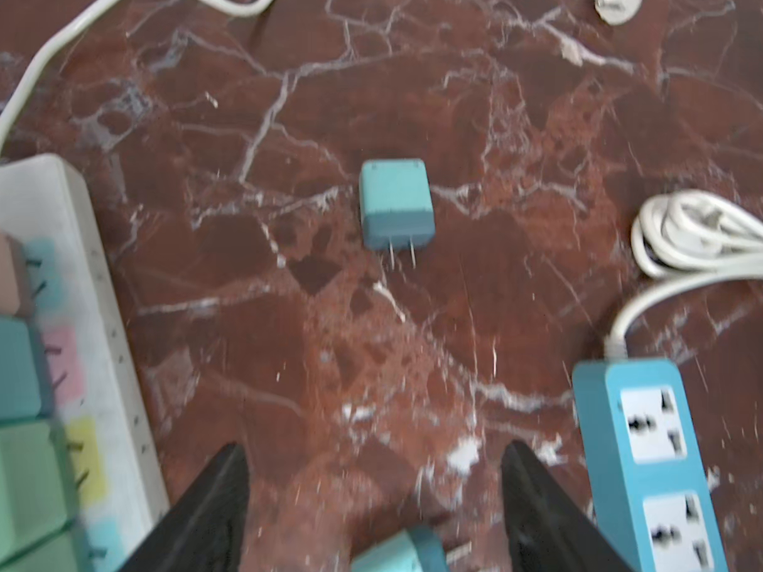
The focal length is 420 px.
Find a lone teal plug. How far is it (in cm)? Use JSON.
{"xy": [393, 205], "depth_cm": 25.1}
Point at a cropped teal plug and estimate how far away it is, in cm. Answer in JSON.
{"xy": [387, 569], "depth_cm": 19.8}
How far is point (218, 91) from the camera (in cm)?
28.4
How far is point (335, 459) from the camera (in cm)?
23.1
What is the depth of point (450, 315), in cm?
26.5
